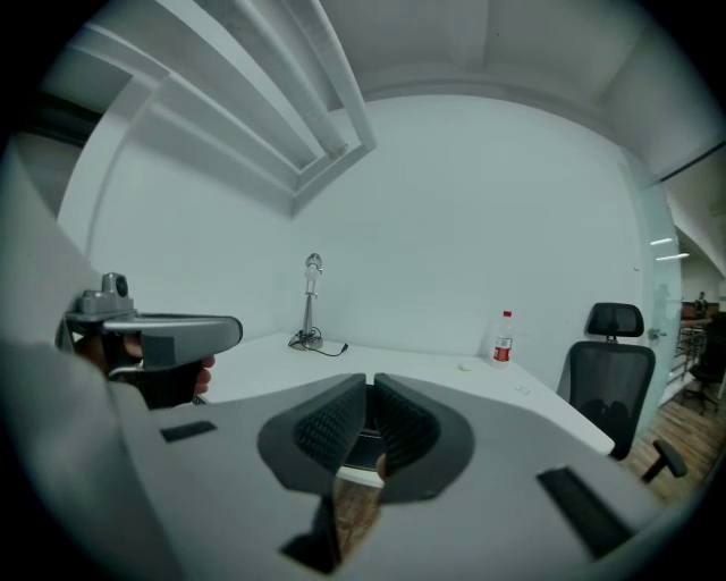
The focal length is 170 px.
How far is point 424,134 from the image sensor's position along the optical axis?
769mm

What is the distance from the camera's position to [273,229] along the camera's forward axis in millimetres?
888

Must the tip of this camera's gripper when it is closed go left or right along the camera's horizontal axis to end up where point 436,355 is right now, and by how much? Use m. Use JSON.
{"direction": "right", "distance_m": 0.322}

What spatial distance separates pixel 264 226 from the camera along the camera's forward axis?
0.827 meters

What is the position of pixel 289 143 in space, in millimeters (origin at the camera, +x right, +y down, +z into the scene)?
(-476, -898, 824)

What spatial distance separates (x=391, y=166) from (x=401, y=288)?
2.214 feet

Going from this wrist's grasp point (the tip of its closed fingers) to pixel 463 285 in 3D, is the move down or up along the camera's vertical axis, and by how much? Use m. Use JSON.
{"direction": "up", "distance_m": 0.064}

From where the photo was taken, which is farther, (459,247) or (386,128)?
(386,128)

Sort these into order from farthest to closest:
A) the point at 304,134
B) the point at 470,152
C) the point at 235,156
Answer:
the point at 304,134, the point at 470,152, the point at 235,156

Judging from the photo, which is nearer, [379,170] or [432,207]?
[432,207]

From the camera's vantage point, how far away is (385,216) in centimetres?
82.5

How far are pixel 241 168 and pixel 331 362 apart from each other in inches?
39.59

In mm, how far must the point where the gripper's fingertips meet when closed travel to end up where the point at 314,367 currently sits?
542

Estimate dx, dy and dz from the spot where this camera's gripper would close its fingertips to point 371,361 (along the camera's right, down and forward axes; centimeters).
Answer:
(2.7, 23.9, 54.0)

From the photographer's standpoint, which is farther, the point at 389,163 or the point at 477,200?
the point at 389,163

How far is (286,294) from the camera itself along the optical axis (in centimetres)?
98.3

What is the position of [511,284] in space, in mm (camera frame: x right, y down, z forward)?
(659, -16, 645)

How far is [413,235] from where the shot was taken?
30.74 inches

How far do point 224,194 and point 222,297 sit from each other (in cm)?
46.9

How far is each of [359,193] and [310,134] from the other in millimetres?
526

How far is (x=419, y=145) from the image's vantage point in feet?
2.554

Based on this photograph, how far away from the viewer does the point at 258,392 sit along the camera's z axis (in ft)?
1.223

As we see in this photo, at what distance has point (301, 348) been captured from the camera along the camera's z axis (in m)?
0.697

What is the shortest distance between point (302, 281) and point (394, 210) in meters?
0.642

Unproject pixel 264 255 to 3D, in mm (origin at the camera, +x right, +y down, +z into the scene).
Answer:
(-552, -174, 844)

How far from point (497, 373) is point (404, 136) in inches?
50.40

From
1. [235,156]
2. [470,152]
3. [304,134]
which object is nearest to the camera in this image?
[235,156]
